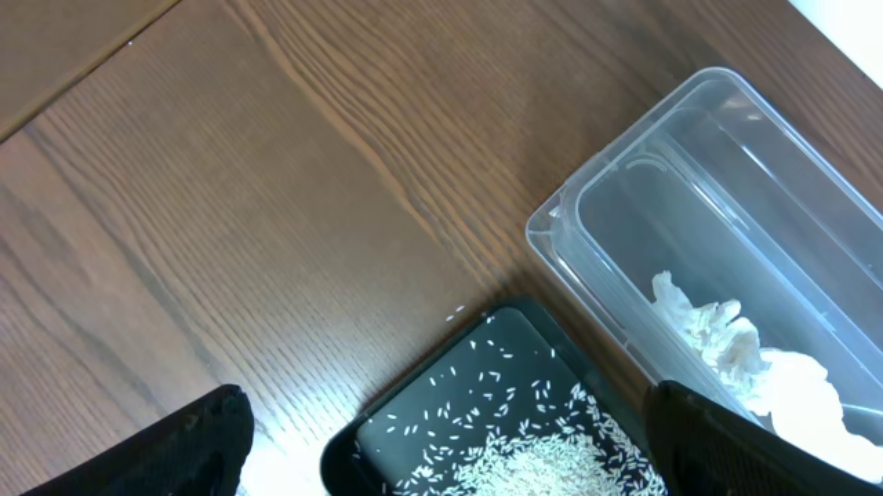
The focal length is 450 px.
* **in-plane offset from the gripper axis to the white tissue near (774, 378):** right: 22.2 cm and down: 13.6 cm
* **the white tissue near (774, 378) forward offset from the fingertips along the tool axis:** 15.9 cm
